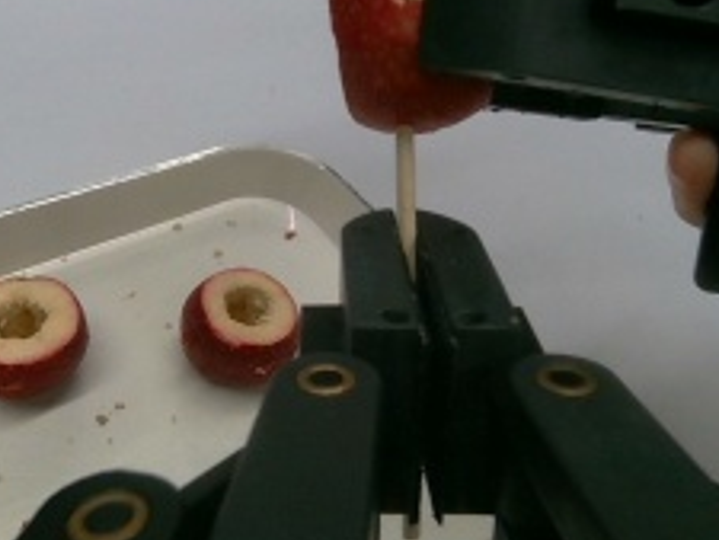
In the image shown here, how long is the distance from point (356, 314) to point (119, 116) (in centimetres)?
20.3

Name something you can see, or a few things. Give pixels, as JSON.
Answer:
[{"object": "skewer", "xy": [404, 177]}]

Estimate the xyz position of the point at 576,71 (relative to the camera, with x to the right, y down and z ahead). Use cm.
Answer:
(2.5, -2.3, 8.1)

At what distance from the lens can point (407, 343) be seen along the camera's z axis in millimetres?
76

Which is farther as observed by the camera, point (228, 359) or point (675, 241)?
point (675, 241)

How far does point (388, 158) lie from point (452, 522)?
0.478 feet

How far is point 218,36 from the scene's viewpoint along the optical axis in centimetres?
30.3

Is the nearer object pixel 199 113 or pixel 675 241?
pixel 199 113

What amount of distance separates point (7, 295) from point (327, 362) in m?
0.123

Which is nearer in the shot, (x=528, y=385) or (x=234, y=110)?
(x=528, y=385)

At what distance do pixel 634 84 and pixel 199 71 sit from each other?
23.1cm

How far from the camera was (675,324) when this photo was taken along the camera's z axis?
0.252 metres

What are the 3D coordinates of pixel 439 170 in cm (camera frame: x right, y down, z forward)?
(3.2, -4.0, 27.8)

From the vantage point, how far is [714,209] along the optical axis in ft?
0.438

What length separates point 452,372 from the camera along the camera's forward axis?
0.074m

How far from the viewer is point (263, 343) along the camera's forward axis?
0.172 metres

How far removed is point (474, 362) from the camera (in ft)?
0.242

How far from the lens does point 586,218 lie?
0.920ft
